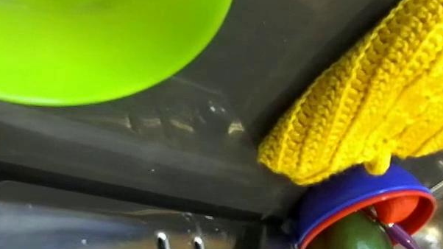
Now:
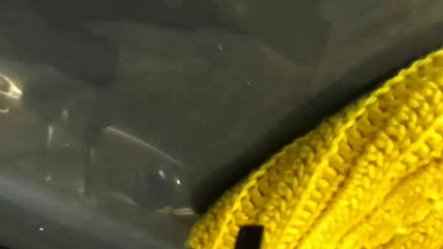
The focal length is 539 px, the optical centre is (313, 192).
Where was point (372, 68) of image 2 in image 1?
[371, 9]
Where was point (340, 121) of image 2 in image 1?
[354, 55]
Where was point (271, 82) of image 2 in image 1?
[299, 36]
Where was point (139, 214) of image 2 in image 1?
[218, 146]
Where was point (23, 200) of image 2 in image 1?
[140, 152]
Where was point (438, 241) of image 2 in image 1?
[438, 123]
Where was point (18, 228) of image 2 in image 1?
[138, 172]
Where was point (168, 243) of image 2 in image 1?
[240, 163]
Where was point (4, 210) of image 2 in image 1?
[128, 162]
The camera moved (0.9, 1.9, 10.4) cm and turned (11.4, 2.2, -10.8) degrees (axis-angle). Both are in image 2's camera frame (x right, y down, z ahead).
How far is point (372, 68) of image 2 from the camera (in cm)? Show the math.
Same point in image 1: (371, 9)
Lens distortion: small
Without the rotation = (371, 9) rotated by (-11.4, -2.2, 10.8) degrees = (370, 134)
Disparity in y = 134 − 68 = 66 px
Pixels from centre = 134 − 192 = -58 px
Depth = (focal length × move down − pixels from centre × move ahead) / disparity = (539 × 1.9 − (-58) × 10.4) / 66 = (1024.1 − (-603.2)) / 66 = 1627.3 / 66 = 24.7 cm
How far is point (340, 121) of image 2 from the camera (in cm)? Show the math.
Same point in image 1: (354, 55)
Lens distortion: small
Without the rotation = (354, 55) rotated by (-11.4, -2.2, 10.8) degrees = (347, 172)
Disparity in y = 172 − 121 = 51 px
Pixels from centre = 172 − 192 = -20 px
Depth = (focal length × move down − pixels from centre × move ahead) / disparity = (539 × 1.9 − (-20) × 10.4) / 51 = (1024.1 − (-208)) / 51 = 1232.1 / 51 = 24.2 cm
